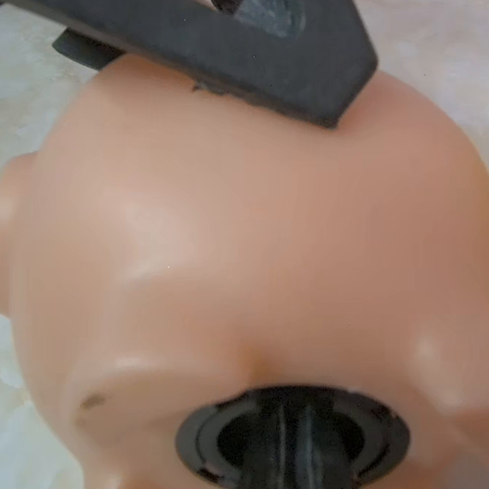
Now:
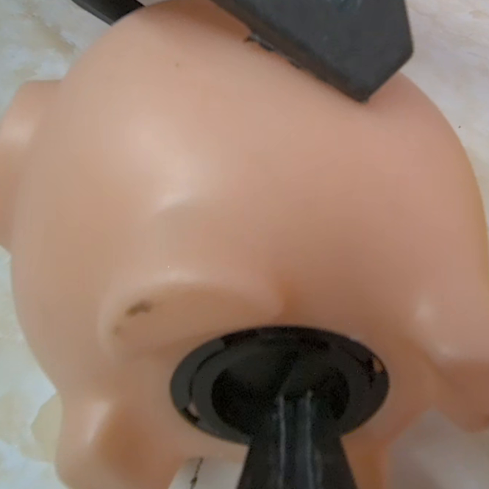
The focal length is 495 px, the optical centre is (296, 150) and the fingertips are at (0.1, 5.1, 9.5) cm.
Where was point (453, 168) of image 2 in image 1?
[457, 177]
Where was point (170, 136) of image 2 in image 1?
[121, 205]
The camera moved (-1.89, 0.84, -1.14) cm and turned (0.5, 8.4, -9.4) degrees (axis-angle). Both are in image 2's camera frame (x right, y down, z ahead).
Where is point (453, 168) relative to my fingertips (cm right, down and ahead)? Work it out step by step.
Same point in image 1: (457, 177)
Lens distortion: small
With the camera's turn undone = (457, 177) rotated by (-0.5, -8.4, 9.4) degrees = (374, 200)
Disparity in x = 374 − 453 = -79 px
Pixels from centre = 374 − 296 = 78 px
Depth = (focal length × move right − pixels from centre × move ahead) / disparity = (495 × (-1.89) − 78 × (-1.14)) / (-79) = (-935.55 − (-88.92)) / (-79) = -846.63 / (-79) = 10.7 cm
Right of the camera = (x − centre x) × depth / focal length = (453 − 296) × 10.7 / 495 = 3.4 cm
Down from the camera = (y − centre y) × depth / focal length = (168 − 150) × 10.7 / 495 = 0.4 cm
From the fingertips = (right, down, depth) − fingertips = (3.4, 0.4, 10.7) − (0.1, 5.1, 9.5) = (3.3, -4.7, 1.2) cm
Would closing now pinch that exact spot? no
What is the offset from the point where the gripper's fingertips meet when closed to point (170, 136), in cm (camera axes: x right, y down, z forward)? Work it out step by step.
Same point in image 1: (121, 205)
Lens distortion: small
With the camera's turn undone = (121, 205) rotated by (-0.5, -8.4, 9.4) degrees = (27, 176)
Disparity in x = 27 − 170 = -143 px
Pixels from centre = 27 − 296 = -269 px
Depth = (focal length × move right − pixels from centre × move ahead) / disparity = (495 × (-1.89) − (-269) × (-1.14)) / (-143) = (-935.55 − 306.66) / (-143) = -1242.21 / (-143) = 8.7 cm
Right of the camera = (x − centre x) × depth / focal length = (170 − 296) × 8.7 / 495 = -2.2 cm
Down from the camera = (y − centre y) × depth / focal length = (136 − 150) × 8.7 / 495 = -0.2 cm
From the fingertips = (right, down, depth) − fingertips = (-2.2, -0.2, 8.7) − (0.1, 5.1, 9.5) = (-2.3, -5.3, -0.8) cm
Would closing now pinch that exact spot? no
